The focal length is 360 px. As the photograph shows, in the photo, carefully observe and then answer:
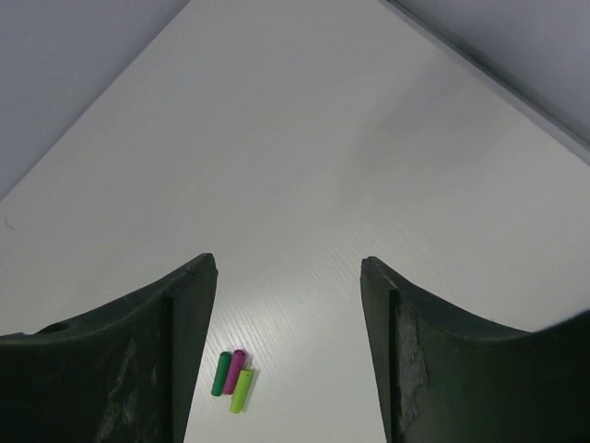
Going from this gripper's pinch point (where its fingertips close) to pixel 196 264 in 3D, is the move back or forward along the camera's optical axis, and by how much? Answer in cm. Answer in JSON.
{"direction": "back", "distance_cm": 1.9}

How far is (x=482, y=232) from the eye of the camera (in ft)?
1.009

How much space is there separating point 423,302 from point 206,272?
80 mm

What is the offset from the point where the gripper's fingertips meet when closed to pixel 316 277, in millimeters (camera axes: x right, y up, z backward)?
(17, -40, -207)

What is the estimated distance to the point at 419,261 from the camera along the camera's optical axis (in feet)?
1.056

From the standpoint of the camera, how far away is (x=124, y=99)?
0.545m

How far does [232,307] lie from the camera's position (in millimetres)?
386

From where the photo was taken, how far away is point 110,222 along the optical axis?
0.493 metres

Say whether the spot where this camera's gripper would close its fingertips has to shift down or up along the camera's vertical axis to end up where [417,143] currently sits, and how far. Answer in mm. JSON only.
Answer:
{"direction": "up", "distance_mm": 89}

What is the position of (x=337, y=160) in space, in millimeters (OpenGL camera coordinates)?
(37, 61, -378)

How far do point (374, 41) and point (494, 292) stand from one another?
11.19 inches

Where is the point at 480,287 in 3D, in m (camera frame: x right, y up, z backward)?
(0.148, -0.057, -0.298)

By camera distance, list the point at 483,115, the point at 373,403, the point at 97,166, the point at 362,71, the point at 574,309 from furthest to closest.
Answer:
1. the point at 97,166
2. the point at 362,71
3. the point at 483,115
4. the point at 373,403
5. the point at 574,309

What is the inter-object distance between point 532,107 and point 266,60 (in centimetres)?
29.8

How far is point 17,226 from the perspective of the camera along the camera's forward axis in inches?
22.62

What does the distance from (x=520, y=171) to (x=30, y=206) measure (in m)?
0.676

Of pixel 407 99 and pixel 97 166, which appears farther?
pixel 97 166

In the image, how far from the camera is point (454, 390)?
0.061 metres

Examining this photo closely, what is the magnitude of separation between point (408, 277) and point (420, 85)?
19.1cm

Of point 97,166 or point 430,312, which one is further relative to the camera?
point 97,166

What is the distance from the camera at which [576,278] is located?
27.4 cm

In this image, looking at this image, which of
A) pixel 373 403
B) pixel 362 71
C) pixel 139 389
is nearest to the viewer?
pixel 139 389

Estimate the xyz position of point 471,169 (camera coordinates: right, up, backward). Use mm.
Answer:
(152, 44, -323)

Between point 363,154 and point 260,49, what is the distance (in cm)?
21.1

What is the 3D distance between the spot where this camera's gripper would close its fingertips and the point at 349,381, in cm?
21.9

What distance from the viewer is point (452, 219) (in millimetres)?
320

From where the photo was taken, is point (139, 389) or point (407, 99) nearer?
point (139, 389)
